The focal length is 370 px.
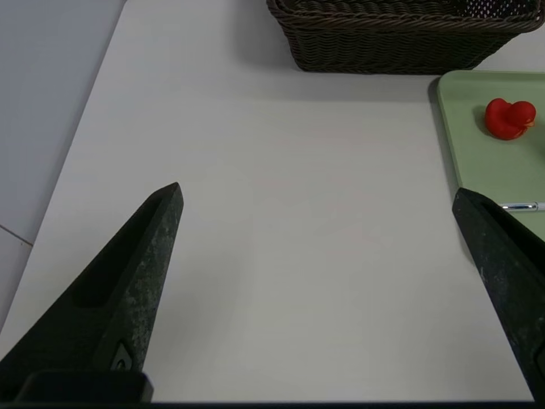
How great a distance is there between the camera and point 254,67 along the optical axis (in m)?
0.470

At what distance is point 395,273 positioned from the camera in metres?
0.332

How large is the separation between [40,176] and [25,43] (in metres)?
0.127

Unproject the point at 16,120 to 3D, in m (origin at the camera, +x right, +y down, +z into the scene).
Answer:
(-0.237, -0.078, 0.349)

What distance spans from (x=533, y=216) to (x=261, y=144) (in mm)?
289

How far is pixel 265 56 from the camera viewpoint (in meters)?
0.479

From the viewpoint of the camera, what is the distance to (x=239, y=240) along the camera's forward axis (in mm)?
356

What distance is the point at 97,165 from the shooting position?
405 millimetres

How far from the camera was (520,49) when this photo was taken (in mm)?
470

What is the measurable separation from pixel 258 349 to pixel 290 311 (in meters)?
0.042

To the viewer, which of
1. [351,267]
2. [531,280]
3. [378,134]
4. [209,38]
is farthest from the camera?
[209,38]

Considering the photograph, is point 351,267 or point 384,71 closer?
point 351,267

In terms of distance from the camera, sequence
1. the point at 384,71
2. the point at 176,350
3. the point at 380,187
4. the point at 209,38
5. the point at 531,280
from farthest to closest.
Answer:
the point at 209,38
the point at 384,71
the point at 380,187
the point at 176,350
the point at 531,280

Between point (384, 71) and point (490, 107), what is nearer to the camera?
point (490, 107)

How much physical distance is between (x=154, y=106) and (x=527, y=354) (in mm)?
439

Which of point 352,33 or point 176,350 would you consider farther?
point 352,33

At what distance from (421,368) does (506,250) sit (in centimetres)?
24.6

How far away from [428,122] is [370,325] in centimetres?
24.5

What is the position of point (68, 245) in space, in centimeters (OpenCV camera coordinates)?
(-19.6, 3.9, 36.0)

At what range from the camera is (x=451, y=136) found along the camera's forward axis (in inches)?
15.40

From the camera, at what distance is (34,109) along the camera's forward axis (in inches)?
14.63

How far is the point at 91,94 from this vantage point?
0.457 m

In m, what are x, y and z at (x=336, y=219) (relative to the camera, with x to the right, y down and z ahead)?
(0.064, 0.015, 0.361)
